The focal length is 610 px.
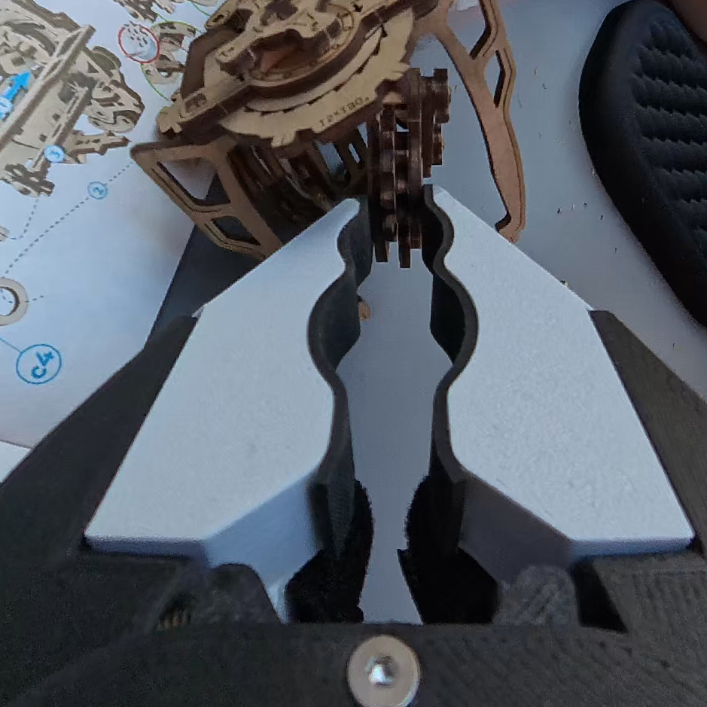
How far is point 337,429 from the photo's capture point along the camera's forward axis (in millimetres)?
80

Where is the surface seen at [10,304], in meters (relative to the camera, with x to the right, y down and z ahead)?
(-0.069, -0.012, 0.129)

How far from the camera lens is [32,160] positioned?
13.1cm

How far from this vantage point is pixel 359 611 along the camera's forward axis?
0.184 meters

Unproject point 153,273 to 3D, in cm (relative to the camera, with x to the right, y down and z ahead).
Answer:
(-4.7, -2.1, 14.7)

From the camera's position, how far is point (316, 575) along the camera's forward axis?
17.6 centimetres

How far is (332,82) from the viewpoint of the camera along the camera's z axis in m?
0.106

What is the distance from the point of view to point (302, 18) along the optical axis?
0.346ft

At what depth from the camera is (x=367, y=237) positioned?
0.127 metres

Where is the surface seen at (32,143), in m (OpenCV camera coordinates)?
(-0.068, -0.047, 0.130)

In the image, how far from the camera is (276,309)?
0.321 ft

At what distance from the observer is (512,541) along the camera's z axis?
7.1 cm
